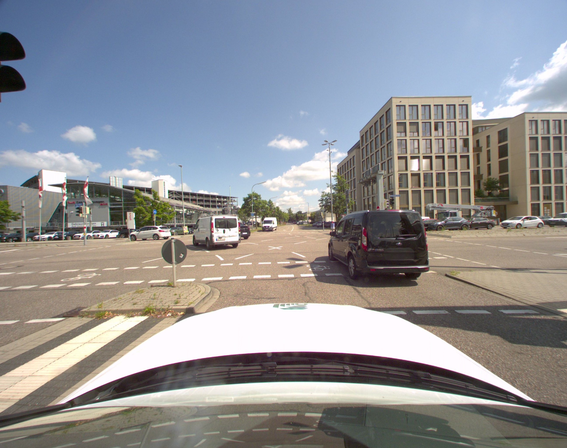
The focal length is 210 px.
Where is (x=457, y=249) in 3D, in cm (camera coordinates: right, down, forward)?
(815, 127, 1016)

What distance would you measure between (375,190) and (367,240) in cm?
5432

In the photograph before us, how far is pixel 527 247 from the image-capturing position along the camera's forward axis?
10309mm

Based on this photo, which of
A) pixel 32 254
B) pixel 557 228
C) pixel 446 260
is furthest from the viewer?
pixel 557 228

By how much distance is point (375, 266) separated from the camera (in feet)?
15.8

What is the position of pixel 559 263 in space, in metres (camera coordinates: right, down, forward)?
(8.83, 1.32, 6.89)

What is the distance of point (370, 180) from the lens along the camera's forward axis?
2268cm

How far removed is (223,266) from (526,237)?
2005 centimetres

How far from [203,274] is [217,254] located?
365 cm

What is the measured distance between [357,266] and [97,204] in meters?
61.5

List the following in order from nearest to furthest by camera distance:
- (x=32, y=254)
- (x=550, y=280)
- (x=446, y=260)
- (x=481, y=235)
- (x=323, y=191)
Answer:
(x=550, y=280) → (x=446, y=260) → (x=32, y=254) → (x=481, y=235) → (x=323, y=191)

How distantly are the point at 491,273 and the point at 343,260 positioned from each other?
388cm

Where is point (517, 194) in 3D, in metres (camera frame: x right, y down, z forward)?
(50.98, -6.13, 46.93)

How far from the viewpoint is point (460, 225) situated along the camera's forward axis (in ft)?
70.6

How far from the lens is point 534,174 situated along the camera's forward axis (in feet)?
149

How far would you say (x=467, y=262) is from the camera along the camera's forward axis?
24.3 feet

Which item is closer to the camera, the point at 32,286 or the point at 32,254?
the point at 32,286

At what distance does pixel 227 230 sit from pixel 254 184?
30.0 meters

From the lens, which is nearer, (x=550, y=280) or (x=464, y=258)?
(x=550, y=280)

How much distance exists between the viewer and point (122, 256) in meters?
10.7

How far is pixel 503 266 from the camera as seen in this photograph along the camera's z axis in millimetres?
6741

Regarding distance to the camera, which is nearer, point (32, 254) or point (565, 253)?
point (565, 253)

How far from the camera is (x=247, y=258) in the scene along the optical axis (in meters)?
8.94
